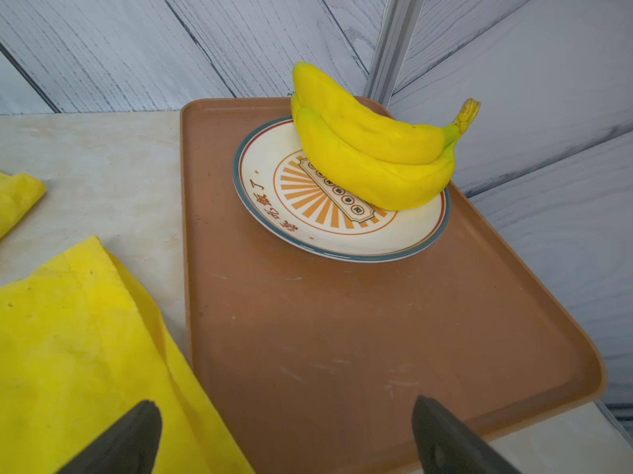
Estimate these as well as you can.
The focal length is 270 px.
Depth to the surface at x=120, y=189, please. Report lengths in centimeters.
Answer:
22.2 cm.
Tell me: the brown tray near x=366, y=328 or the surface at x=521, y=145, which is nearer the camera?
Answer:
The brown tray near x=366, y=328.
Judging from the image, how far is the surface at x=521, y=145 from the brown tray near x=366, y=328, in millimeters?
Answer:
249 mm.
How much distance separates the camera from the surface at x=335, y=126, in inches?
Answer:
8.9 in.
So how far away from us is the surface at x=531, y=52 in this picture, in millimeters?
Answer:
282 mm.
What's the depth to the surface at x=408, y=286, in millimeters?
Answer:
211 mm.
